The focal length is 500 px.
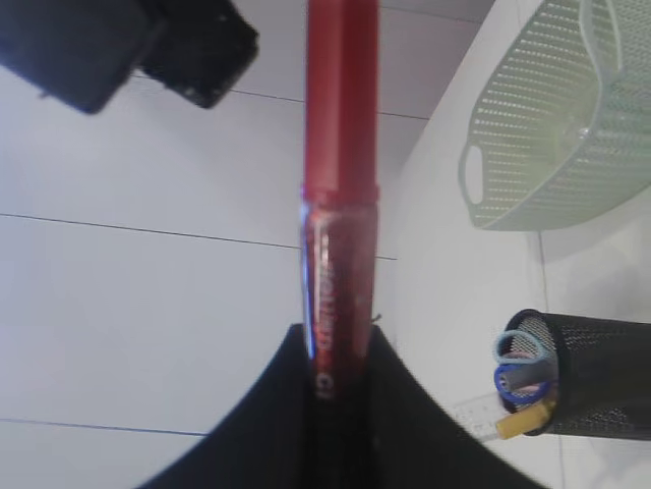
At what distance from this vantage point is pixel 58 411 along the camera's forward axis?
0.924 metres

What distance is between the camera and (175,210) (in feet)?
3.493

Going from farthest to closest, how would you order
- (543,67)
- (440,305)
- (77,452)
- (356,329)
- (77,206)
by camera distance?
(77,206) → (77,452) → (440,305) → (543,67) → (356,329)

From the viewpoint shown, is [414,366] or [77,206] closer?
[414,366]

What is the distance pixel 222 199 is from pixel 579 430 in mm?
882

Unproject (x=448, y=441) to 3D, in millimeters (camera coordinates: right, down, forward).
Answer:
(18, 31, 73)

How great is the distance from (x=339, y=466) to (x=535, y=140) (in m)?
0.504

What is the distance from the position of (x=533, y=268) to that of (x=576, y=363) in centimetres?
25.0

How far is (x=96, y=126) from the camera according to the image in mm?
1102

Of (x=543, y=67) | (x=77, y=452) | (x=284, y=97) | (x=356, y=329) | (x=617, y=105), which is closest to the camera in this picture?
(x=356, y=329)

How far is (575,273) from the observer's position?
1.547ft

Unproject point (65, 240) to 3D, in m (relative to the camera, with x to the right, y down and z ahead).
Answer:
(-0.521, 0.027, 1.012)

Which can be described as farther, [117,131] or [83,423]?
[117,131]

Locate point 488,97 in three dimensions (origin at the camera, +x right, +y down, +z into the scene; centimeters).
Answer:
(16.7, -13.3, 51.4)

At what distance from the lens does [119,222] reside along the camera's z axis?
40.92 inches

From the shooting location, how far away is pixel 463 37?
1364 millimetres

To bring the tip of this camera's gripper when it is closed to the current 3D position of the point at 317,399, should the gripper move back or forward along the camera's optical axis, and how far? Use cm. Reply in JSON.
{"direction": "back", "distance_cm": 2.9}

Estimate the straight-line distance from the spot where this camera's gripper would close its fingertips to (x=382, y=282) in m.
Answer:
1.007

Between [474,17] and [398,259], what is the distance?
742mm

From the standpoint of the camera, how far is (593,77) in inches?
18.19

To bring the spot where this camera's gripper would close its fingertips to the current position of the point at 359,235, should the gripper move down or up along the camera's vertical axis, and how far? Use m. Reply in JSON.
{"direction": "up", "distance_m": 0.030}

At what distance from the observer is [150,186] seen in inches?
42.25

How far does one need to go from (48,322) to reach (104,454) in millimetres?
268

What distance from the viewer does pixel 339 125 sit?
8.1 centimetres

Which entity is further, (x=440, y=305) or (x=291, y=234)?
(x=291, y=234)

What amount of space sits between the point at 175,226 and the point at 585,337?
877 mm

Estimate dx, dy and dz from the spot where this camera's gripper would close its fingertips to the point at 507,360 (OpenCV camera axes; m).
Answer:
(0.128, 0.063, 0.240)
